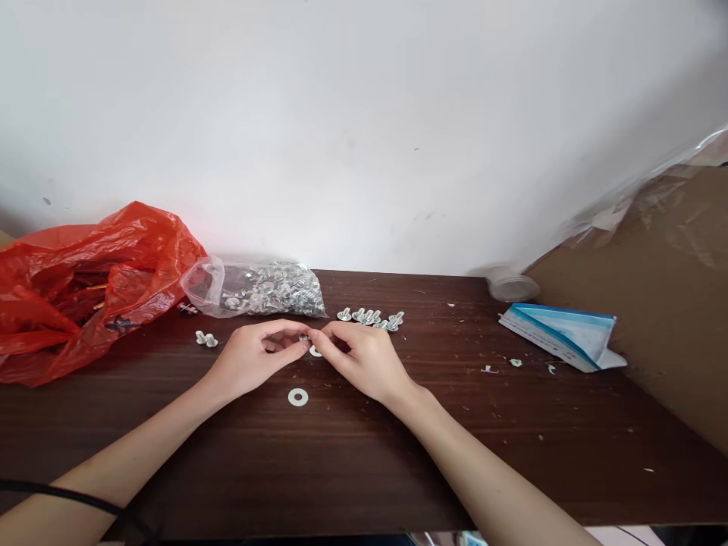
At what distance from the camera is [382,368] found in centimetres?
23.6

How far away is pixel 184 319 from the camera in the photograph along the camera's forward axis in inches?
11.29

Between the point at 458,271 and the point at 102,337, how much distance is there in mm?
581

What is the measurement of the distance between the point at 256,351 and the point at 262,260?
234mm

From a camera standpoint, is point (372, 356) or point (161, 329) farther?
point (161, 329)

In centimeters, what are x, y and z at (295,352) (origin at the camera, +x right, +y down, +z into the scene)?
(-6.9, 10.7, 23.6)

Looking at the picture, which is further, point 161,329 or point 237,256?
point 237,256

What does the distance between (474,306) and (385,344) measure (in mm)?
290

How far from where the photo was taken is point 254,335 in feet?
0.716

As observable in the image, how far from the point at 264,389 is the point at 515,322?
0.389 metres

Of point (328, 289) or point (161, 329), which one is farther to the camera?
point (328, 289)

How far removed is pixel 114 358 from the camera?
218mm

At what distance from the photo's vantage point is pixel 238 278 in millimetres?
370

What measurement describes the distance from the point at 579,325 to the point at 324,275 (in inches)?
14.40

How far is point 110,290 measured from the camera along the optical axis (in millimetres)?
228

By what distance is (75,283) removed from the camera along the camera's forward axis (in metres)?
0.272

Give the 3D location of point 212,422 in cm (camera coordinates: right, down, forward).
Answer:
(-14.2, 19.0, 20.1)

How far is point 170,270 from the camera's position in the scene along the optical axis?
0.242 meters

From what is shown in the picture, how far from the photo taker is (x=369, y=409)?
0.879 ft

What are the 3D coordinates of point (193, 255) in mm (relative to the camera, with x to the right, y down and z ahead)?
(-243, -34, 304)

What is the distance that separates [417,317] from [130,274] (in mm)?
426
